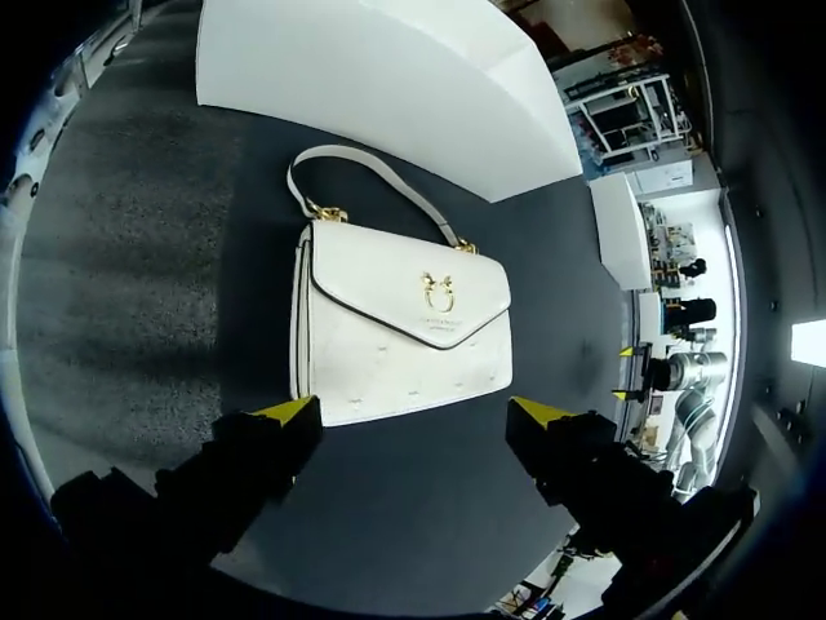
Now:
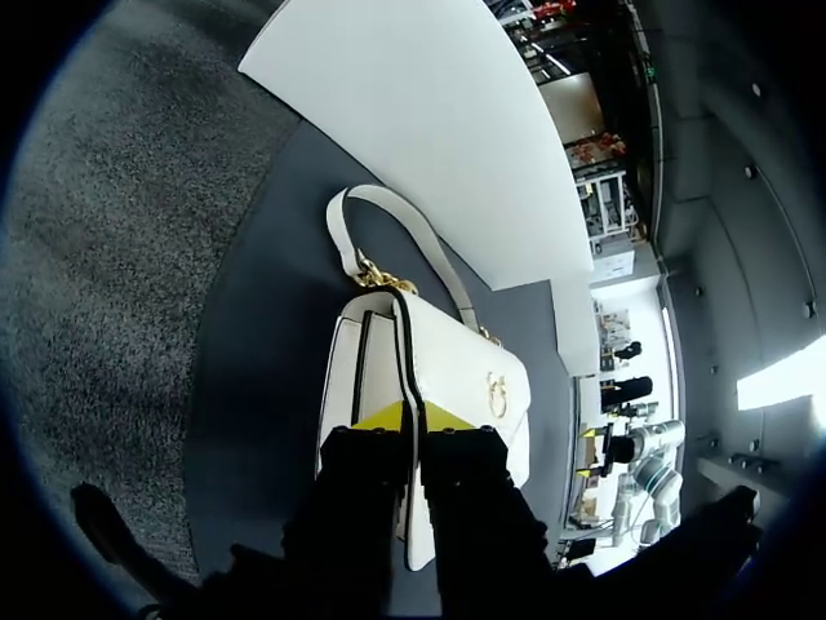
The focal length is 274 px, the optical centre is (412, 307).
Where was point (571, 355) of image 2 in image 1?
[617, 267]
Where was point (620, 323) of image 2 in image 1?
[684, 237]
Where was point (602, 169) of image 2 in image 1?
[644, 72]
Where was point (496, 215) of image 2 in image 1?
[452, 134]
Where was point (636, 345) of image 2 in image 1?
[701, 263]
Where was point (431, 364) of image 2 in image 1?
[355, 277]
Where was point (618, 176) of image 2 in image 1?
[662, 79]
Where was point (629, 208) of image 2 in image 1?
[680, 114]
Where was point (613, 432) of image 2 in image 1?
[653, 353]
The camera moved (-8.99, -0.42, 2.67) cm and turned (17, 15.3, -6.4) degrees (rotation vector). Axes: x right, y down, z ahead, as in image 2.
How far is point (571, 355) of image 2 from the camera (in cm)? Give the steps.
Same point in image 1: (617, 267)
Lens distortion: too large to triangulate
Depth by eye ≈ 77.5 cm
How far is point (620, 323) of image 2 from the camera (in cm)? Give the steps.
Same point in image 1: (684, 237)
Lens distortion: too large to triangulate
Depth by eye ≈ 438.7 cm
